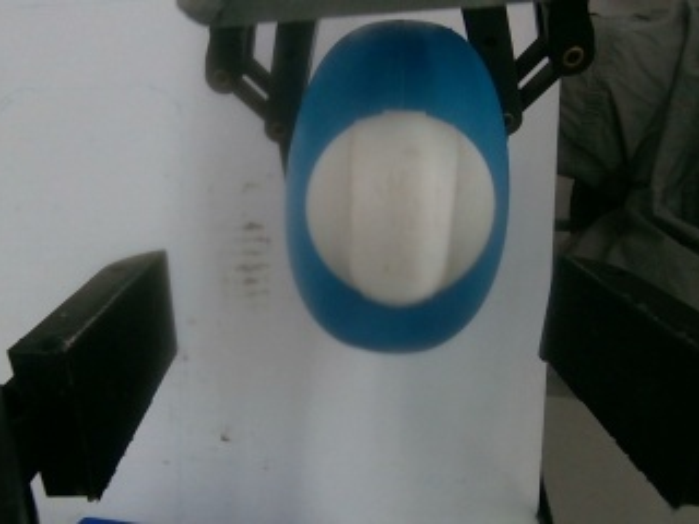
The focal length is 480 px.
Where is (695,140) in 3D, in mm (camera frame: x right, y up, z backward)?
(330, 116, -481)

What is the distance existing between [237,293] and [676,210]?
1.433 ft

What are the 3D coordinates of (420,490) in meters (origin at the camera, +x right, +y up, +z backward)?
(0.056, -0.185, -0.389)

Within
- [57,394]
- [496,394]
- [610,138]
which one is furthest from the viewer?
[610,138]

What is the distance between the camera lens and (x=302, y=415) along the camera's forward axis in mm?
390

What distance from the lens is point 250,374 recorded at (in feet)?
1.279

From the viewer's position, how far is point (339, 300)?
0.104 m

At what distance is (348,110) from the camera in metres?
0.099

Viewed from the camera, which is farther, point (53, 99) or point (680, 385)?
point (53, 99)

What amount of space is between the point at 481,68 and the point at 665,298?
6.4 centimetres

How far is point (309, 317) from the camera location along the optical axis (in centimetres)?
38.8

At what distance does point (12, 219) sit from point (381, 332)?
41.7cm

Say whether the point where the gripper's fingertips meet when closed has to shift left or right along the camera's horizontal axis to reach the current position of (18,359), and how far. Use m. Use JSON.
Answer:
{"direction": "left", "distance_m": 0.046}

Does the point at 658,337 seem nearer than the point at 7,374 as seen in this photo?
Yes

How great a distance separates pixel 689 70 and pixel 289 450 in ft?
1.641

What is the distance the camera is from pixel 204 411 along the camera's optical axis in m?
0.392

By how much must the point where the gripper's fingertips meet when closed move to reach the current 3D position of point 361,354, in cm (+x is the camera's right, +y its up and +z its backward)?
(0.9, -6.8, -27.3)

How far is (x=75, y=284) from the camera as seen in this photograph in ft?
1.286

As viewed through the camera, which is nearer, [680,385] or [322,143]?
[680,385]

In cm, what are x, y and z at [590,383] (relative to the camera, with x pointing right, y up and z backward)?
(4.4, -2.2, -9.0)

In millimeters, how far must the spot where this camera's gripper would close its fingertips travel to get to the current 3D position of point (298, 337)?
283

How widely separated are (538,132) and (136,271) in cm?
36.3

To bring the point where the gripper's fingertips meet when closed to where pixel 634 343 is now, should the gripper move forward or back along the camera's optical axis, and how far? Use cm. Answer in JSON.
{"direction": "back", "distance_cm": 3.5}

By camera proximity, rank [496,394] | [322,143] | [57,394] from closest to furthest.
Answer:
[57,394] → [322,143] → [496,394]

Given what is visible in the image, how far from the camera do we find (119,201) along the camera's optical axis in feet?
1.275

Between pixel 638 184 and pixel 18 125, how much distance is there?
0.615m

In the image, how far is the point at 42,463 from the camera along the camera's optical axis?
6.7 centimetres
